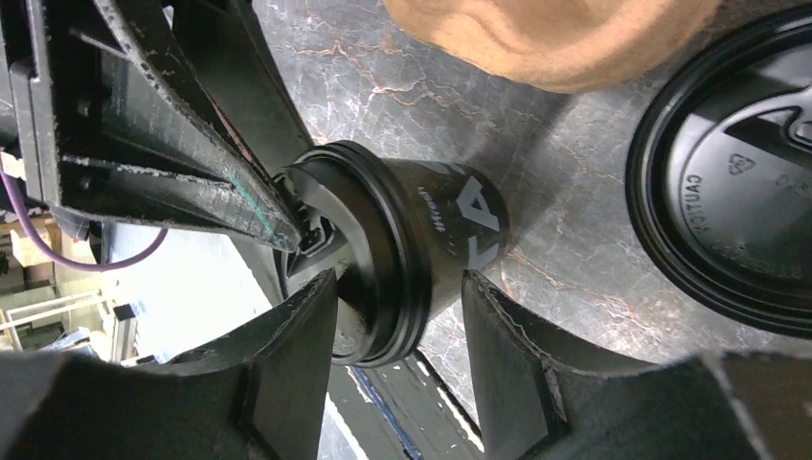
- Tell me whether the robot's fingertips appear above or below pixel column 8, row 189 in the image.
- below
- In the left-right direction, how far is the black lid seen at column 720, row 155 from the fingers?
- 11cm right
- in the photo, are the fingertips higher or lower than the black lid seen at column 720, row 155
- lower
